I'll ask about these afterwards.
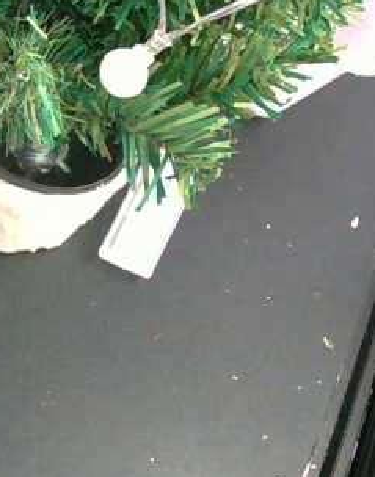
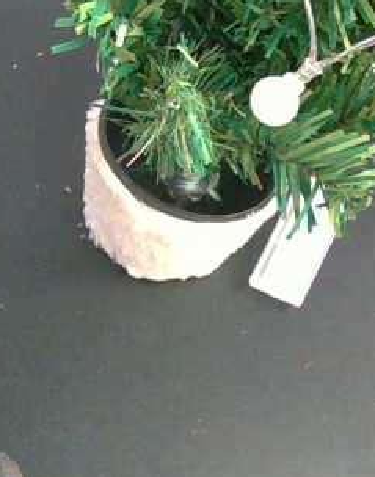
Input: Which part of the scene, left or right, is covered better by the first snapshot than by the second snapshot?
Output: Right.
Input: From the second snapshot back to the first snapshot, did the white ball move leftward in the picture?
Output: Yes.
